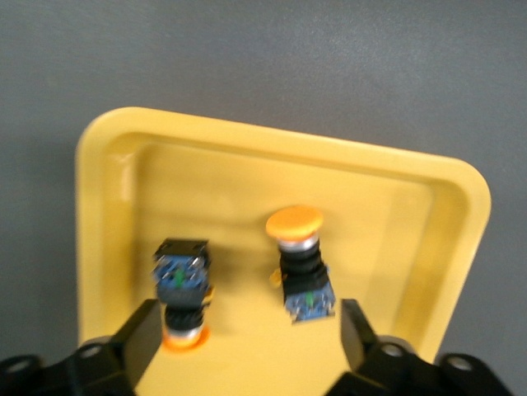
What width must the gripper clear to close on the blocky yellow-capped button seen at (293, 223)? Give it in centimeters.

3.7 centimeters

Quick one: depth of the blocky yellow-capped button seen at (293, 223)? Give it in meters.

0.212 meters

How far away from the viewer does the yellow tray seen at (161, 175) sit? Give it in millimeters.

225 millimeters

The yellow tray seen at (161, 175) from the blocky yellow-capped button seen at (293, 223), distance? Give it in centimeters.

9.8 centimeters

